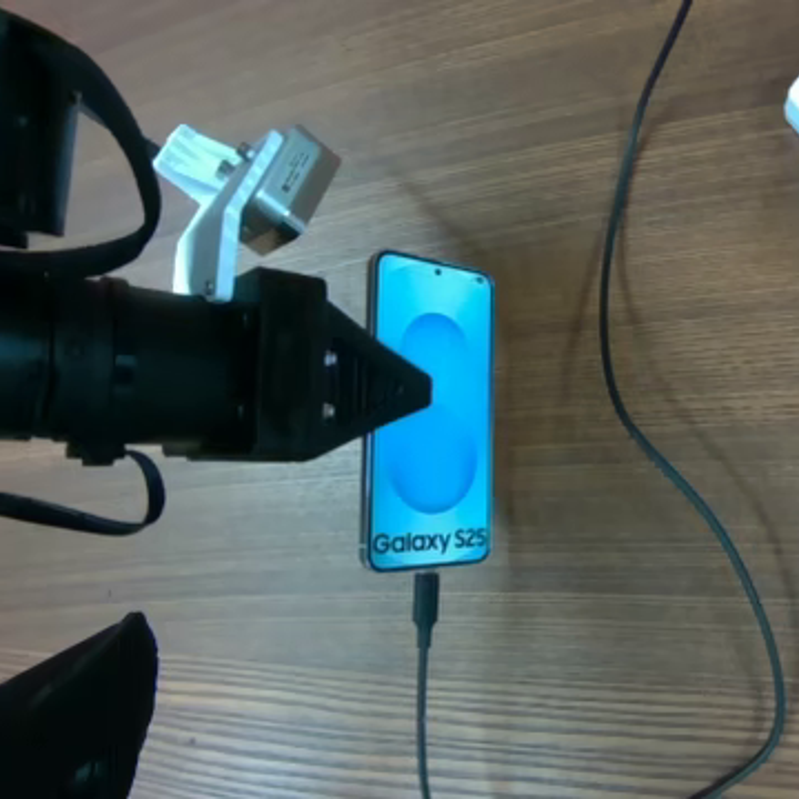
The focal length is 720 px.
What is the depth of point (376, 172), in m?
0.41
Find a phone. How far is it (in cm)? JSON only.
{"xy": [427, 507], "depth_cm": 33.8}
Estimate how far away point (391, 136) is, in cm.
41.3
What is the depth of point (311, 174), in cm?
28.3
